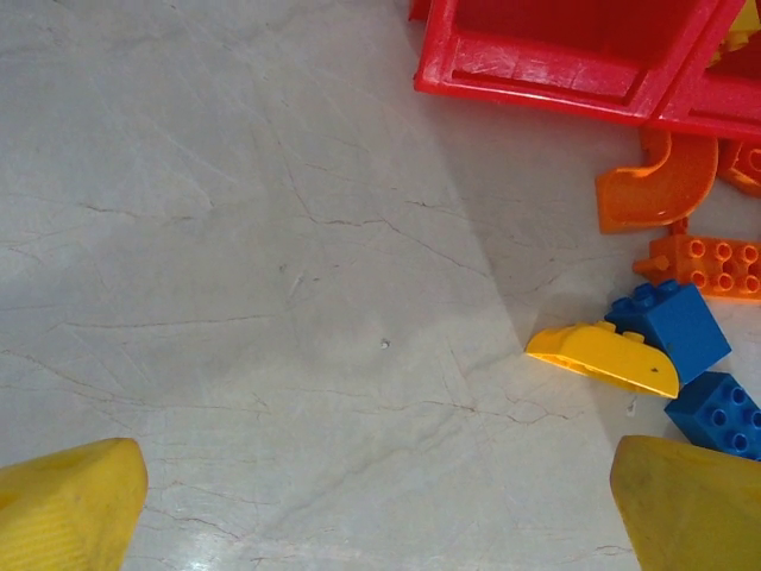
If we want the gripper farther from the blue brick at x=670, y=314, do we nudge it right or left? left
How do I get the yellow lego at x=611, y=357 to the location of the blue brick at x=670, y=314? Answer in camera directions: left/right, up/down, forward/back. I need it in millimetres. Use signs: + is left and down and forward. -32, -19, 8
